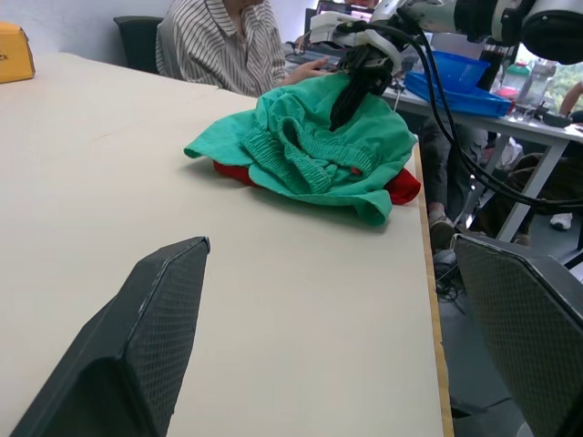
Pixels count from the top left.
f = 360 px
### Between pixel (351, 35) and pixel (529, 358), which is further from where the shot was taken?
pixel (351, 35)

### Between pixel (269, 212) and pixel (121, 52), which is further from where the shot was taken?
pixel (121, 52)

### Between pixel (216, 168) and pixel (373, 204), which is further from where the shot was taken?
pixel (216, 168)

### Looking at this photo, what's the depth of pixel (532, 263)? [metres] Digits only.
0.072

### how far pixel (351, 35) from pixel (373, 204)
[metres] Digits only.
0.218

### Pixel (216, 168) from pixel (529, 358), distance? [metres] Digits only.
0.366

